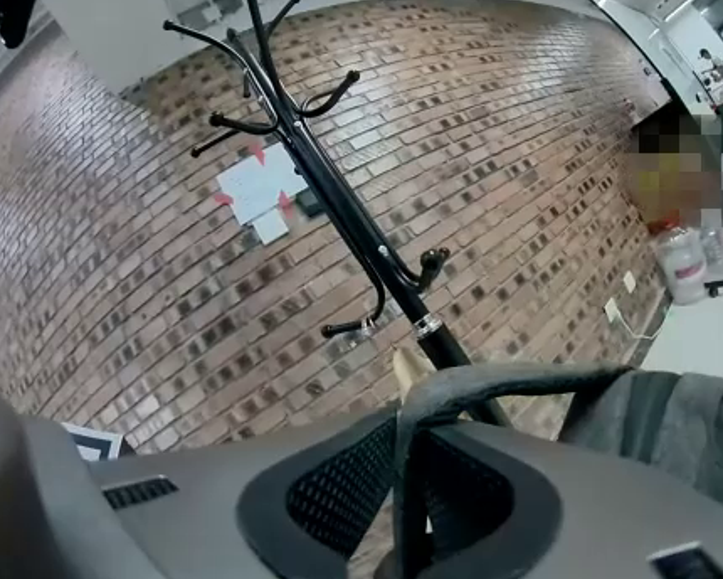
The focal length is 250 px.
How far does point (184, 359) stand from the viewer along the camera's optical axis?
2.335 ft

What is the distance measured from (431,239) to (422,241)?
2.9 centimetres

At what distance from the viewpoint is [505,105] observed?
0.858 metres

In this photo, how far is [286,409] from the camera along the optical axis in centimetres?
70.8

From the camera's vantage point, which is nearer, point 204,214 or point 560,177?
point 204,214

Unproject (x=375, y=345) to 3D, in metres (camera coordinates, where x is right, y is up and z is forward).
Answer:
(0.039, -0.165, 0.738)

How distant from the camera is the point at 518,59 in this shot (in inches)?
35.68

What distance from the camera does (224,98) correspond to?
0.802 m

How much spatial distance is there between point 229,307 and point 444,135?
931 millimetres

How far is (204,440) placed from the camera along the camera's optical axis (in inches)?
27.02

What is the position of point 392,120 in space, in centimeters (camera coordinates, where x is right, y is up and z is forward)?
(9.1, 61.5, 81.7)

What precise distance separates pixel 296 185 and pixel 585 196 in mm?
1223

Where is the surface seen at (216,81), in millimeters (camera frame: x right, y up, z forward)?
(-624, 808, 810)

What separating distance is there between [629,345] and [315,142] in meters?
1.469

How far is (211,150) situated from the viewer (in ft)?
2.557

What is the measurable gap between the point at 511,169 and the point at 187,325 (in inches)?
49.40

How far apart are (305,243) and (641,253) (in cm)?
161.1

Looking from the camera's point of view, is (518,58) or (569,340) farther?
(518,58)

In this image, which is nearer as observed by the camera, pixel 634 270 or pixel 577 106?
pixel 634 270

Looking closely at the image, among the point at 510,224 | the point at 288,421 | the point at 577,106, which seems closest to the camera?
the point at 288,421

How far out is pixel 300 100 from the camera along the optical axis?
0.812 metres

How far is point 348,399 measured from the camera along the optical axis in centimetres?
71.8

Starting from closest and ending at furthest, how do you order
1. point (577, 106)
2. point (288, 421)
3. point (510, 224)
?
point (288, 421) < point (510, 224) < point (577, 106)
